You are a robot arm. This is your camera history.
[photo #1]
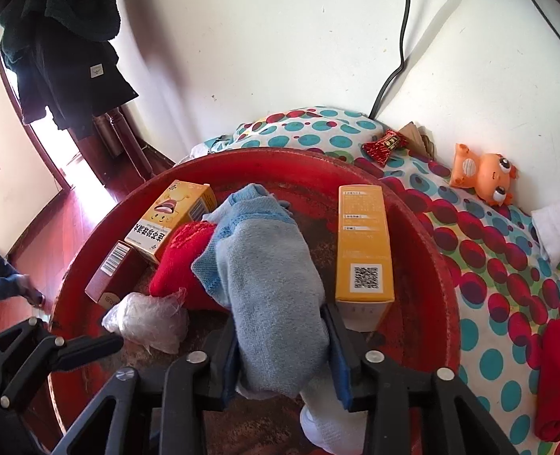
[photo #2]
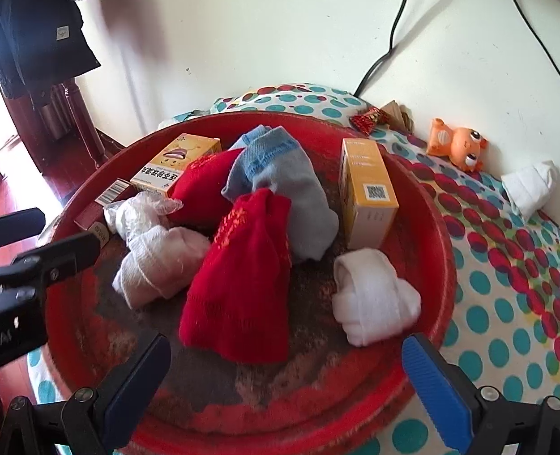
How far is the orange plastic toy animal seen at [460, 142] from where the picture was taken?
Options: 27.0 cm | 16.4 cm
27.0 cm
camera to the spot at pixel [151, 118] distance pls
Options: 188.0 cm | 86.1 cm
86.1 cm
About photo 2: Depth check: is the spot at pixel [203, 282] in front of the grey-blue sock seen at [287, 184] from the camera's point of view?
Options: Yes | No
Yes
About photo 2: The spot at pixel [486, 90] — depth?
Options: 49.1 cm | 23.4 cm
23.4 cm
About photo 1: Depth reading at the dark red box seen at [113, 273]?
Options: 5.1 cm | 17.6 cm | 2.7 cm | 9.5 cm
17.6 cm
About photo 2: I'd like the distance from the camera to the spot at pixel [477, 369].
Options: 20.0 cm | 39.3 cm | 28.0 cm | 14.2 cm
14.2 cm
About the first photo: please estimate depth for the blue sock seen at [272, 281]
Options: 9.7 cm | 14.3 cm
9.7 cm
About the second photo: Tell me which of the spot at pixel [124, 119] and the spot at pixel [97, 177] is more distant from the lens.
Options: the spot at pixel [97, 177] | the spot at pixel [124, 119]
the spot at pixel [124, 119]
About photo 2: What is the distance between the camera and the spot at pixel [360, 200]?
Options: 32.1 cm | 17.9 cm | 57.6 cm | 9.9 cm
17.9 cm
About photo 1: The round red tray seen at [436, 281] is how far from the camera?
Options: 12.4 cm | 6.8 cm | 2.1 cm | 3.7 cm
12.4 cm
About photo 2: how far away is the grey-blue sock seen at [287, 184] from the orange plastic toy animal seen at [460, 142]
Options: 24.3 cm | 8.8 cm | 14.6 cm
24.3 cm
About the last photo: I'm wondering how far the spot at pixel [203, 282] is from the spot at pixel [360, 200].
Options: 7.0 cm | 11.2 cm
11.2 cm
